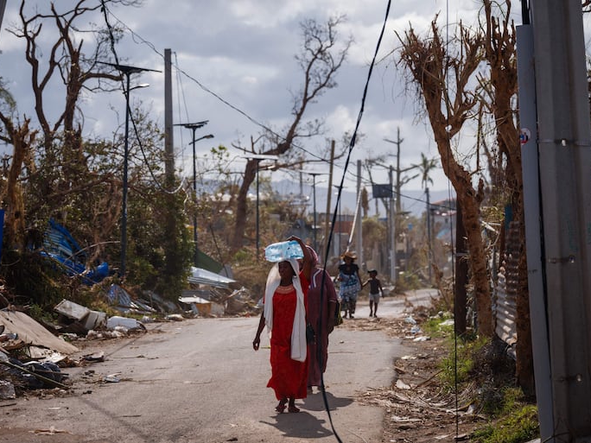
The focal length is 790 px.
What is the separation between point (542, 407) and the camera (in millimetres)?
5199

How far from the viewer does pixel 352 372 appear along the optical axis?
11.3m

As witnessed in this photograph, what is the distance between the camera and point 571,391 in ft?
16.5

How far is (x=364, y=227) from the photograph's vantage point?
221ft

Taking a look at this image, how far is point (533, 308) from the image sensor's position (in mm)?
5293

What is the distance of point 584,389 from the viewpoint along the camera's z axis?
5.01m

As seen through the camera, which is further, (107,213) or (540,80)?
(107,213)

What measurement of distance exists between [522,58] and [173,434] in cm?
431

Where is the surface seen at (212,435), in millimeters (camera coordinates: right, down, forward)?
(-738, 1896, 6987)

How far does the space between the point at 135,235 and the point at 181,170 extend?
3279 mm

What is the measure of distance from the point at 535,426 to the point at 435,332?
1098cm

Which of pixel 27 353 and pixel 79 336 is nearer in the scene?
pixel 27 353

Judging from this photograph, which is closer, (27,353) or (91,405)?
(91,405)

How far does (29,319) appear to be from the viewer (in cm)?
1334

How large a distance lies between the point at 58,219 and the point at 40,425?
56.7ft

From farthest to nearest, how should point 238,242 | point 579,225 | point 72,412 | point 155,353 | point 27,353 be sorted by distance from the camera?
point 238,242, point 155,353, point 27,353, point 72,412, point 579,225

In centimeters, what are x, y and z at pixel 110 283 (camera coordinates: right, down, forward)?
(-490, 165, 2088)

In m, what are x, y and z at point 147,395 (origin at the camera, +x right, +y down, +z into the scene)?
(-1.72, 2.01, 9.15)

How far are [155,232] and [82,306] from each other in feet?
39.5

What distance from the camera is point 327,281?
9313 mm

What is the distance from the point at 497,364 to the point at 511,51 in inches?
136

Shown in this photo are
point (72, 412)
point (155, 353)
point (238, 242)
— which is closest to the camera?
point (72, 412)

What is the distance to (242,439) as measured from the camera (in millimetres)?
6901
